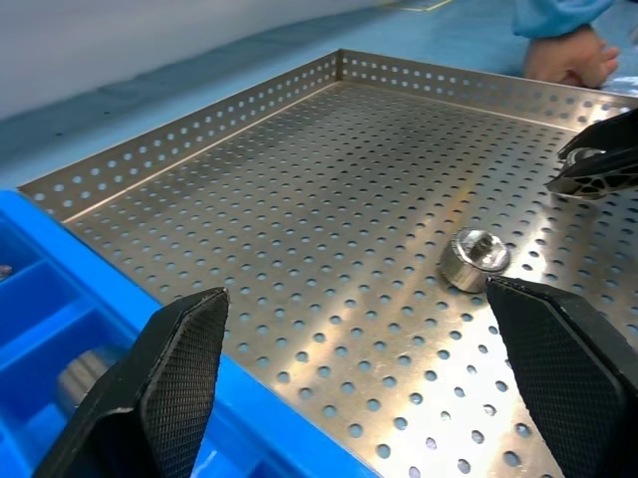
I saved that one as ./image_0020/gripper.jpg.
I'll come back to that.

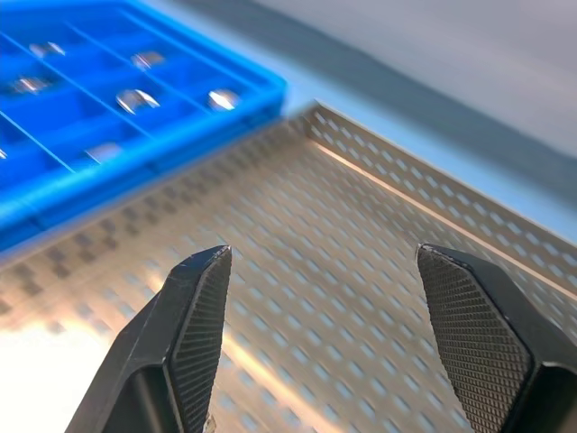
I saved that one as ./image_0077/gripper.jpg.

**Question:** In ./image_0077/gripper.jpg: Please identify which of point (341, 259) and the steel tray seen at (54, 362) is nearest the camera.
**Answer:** the steel tray seen at (54, 362)

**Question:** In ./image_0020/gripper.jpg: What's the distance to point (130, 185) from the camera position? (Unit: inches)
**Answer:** approximately 15.0 inches

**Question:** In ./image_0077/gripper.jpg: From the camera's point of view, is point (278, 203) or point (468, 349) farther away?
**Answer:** point (278, 203)

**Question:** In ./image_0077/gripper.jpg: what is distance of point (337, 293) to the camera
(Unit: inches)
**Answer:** approximately 10.4 inches

